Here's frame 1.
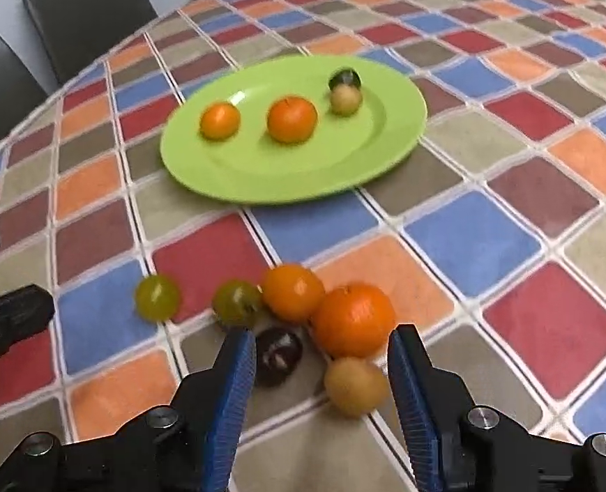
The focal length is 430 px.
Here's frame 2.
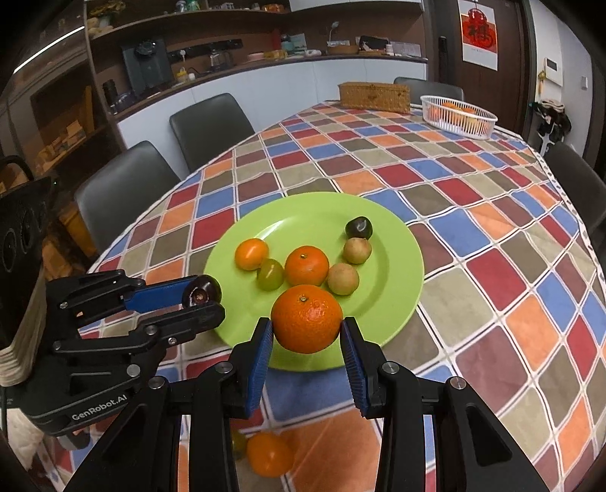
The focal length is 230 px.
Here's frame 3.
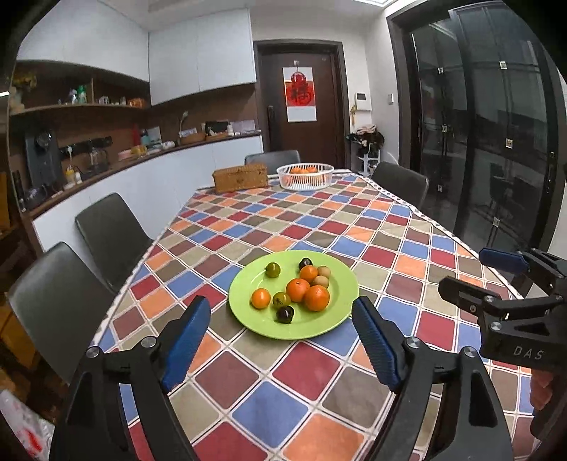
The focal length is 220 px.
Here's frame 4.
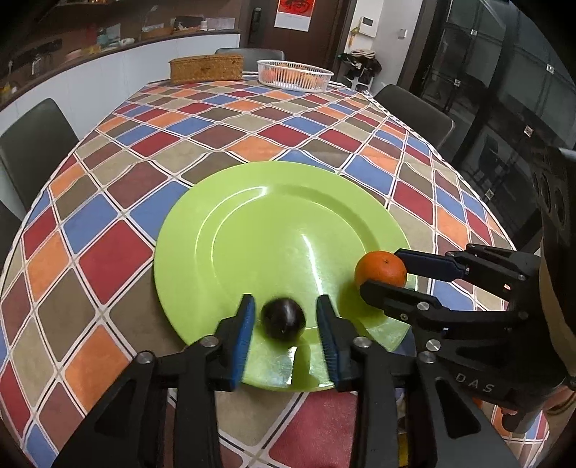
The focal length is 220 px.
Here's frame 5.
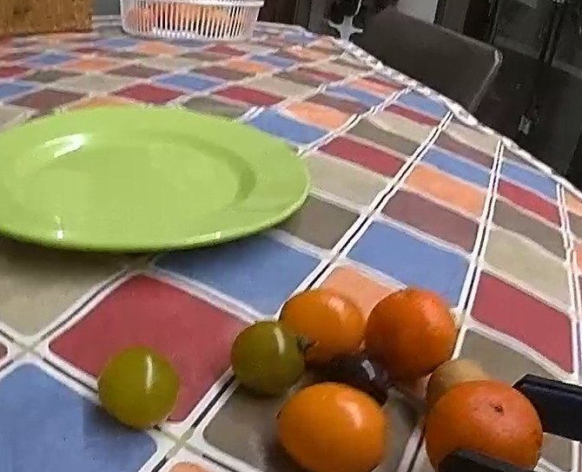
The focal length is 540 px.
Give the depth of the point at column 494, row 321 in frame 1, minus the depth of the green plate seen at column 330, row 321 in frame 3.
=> -7.9 cm
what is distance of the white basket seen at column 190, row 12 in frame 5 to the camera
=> 86.6 cm
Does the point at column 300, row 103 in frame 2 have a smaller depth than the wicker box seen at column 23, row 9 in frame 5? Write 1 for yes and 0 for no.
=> 0
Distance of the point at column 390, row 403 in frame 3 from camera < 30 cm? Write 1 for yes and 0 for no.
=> 1
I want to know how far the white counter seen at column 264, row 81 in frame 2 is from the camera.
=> 108.2 cm
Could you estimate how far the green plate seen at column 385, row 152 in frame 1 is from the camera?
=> 29.0 cm
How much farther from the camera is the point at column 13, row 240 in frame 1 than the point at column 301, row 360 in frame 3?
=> 5.6 cm
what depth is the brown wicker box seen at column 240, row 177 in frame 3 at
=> 95.9 cm
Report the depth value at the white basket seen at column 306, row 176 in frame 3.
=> 83.6 cm
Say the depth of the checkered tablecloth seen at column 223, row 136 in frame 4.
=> 30.1 cm
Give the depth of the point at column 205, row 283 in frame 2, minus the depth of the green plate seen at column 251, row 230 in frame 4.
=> -3.9 cm
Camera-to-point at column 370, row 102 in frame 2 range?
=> 65.2 cm
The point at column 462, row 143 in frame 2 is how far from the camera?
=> 43.7 cm
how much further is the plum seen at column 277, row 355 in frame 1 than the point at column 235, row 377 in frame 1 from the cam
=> 10.2 cm
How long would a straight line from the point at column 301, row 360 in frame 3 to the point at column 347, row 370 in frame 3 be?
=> 6.3 cm
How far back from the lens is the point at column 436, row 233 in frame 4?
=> 24.3 cm
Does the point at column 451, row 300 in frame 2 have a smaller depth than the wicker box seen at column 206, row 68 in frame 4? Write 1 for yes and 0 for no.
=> 1
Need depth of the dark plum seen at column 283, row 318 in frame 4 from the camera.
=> 10.7 cm
